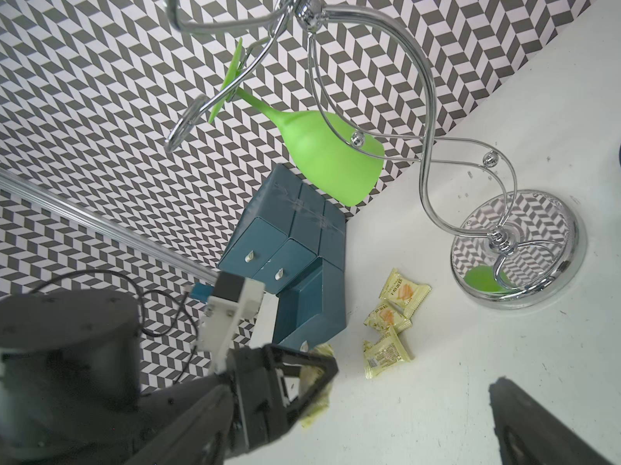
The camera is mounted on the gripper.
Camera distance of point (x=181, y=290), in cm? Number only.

94.9

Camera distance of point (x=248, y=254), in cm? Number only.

59.3

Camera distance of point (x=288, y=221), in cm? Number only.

57.7

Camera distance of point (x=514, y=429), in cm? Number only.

7.0

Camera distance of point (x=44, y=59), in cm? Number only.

59.2

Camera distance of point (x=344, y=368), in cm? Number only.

42.0

